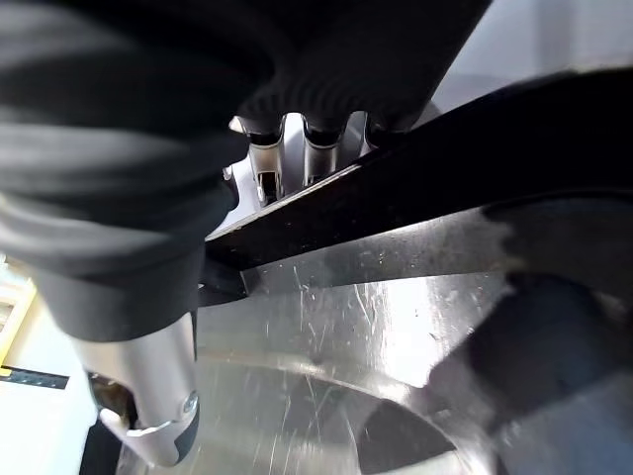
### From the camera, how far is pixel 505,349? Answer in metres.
about 0.096 metres

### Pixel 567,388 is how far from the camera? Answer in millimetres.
about 84 millimetres

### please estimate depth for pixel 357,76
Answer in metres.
about 0.069 metres

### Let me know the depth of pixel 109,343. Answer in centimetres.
about 6.5 centimetres

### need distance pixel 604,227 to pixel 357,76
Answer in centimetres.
about 8.3 centimetres

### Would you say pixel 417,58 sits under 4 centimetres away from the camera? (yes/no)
no

